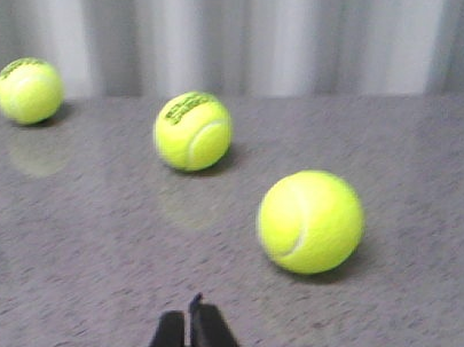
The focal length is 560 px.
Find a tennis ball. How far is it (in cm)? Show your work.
Position in the image: (193, 126)
Endpoints: (192, 92), (192, 170)
Size in pixels = 170 - 92 = 78 px
True size ~ 6.7 cm
Depth = focal length * true size / size in pixels = 560 * 6.7 / 78 = 48.1 cm
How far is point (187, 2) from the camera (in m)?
0.61
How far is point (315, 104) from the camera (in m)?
0.61
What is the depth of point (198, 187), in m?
0.48
